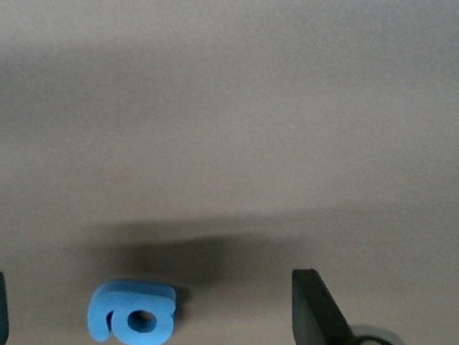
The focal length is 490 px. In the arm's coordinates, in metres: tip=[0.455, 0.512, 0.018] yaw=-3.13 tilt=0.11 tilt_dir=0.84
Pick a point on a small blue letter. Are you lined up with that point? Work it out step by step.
Small blue letter: pixel (136, 309)
Going straight down, the gripper lands at: (157, 248)
Offset right in the picture ≈ -0.007 m
Offset up in the picture ≈ -0.021 m
Picture right, in the arm's axes = (cos(yaw), sin(yaw)) = (cos(-3.13), sin(-3.13)) = (-1.000, -0.012)
Picture up, in the arm's axes = (-sin(yaw), cos(yaw)) = (0.012, -1.000)
Move = offset right · picture right + offset up · picture up = -0.007 · (-1.000, -0.012) + (-0.021) · (0.012, -1.000) = (0.007, 0.021) m
New position = tip + move = (0.455, 0.512) + (0.007, 0.021) = (0.462, 0.533) m
Distance to move = √(0.007² + 0.021²) = 0.022 m
Lined up (within 0.02 m)? 0.022 ≥ 0.02, so no
